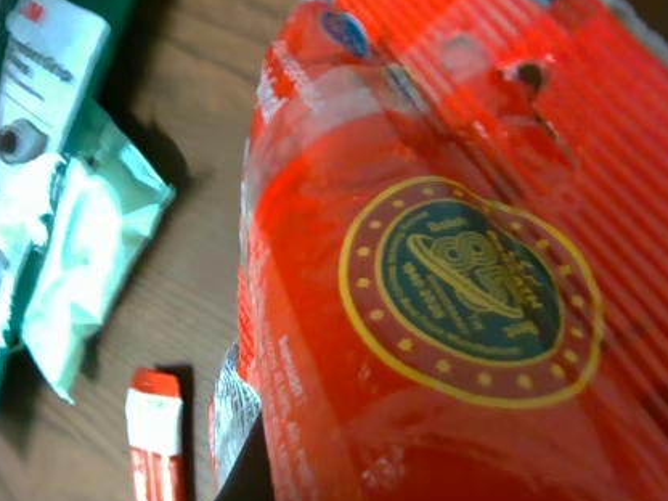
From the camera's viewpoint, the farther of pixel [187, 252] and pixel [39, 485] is pixel [39, 485].
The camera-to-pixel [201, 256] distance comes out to 22 cm.
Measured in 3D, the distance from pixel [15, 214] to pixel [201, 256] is 8 cm.
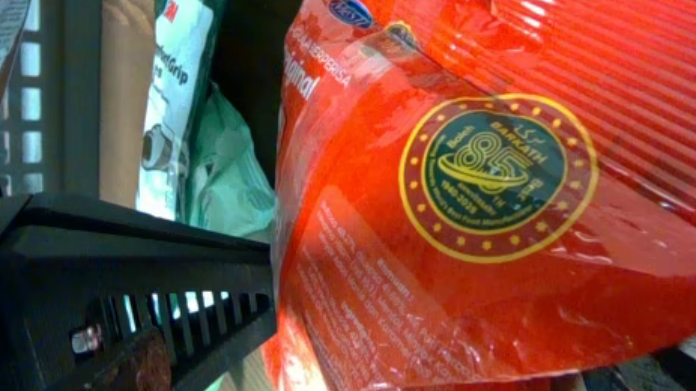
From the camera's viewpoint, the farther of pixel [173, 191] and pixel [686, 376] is pixel [173, 191].
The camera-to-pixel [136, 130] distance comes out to 35 cm.
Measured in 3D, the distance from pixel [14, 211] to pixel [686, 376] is 15 cm.
